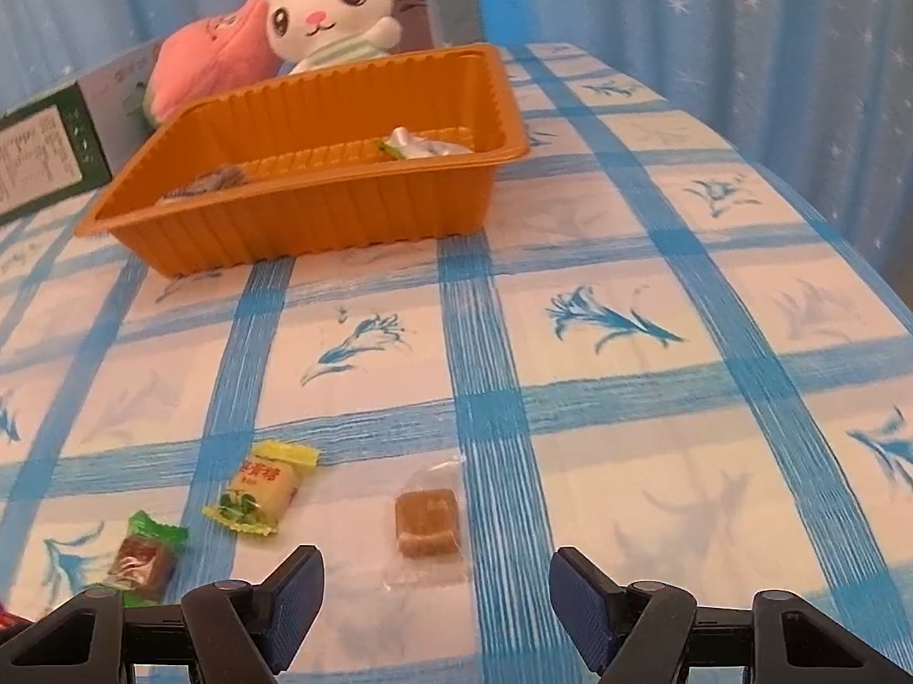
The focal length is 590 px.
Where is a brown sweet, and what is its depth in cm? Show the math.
Location: (426, 518)
Endpoints: (424, 490), (429, 556)
Apparent size = sqrt((429 - 424)**2 + (556 - 490)**2) = 66 px
Physical size ~ 2.3 cm
Depth = focal length * physical size / apparent size = 590 * 2.3 / 66 = 20.6 cm
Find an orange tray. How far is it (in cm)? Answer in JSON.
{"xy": [320, 188], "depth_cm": 28.9}
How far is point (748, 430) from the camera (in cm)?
21.0
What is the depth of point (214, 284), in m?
0.34
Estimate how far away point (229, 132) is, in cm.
43.3
